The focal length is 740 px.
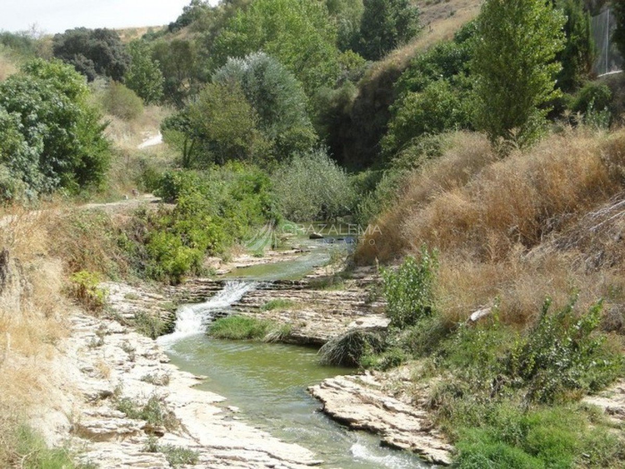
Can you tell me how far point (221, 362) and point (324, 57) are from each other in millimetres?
39973

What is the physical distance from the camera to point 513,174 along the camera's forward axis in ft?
47.4

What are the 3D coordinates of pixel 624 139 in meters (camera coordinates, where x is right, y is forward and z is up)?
(5.80, 13.70, 1.77)

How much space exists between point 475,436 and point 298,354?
4769 millimetres

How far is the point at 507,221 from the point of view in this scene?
13.7 m

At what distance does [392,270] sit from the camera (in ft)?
44.9

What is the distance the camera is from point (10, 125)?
17641mm

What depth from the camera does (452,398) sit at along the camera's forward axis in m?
8.84

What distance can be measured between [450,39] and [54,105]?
19422 millimetres

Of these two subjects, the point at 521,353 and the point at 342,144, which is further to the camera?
the point at 342,144

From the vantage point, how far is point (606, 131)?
50.3ft

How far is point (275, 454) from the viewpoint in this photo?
7988mm

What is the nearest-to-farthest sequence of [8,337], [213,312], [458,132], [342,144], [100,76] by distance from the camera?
1. [8,337]
2. [213,312]
3. [458,132]
4. [342,144]
5. [100,76]

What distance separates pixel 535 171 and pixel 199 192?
985 centimetres

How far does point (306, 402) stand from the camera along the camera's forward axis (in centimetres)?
989

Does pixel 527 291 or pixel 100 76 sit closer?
pixel 527 291

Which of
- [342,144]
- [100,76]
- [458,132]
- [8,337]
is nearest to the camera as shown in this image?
[8,337]

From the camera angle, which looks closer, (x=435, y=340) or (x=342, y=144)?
(x=435, y=340)

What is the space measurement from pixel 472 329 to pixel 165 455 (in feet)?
15.6

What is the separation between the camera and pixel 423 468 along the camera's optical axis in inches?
306

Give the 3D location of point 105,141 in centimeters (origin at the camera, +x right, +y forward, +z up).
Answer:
(-666, 2373, 299)

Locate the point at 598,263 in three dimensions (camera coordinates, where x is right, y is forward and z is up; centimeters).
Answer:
(435, 1121, -45)

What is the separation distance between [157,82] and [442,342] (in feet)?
160
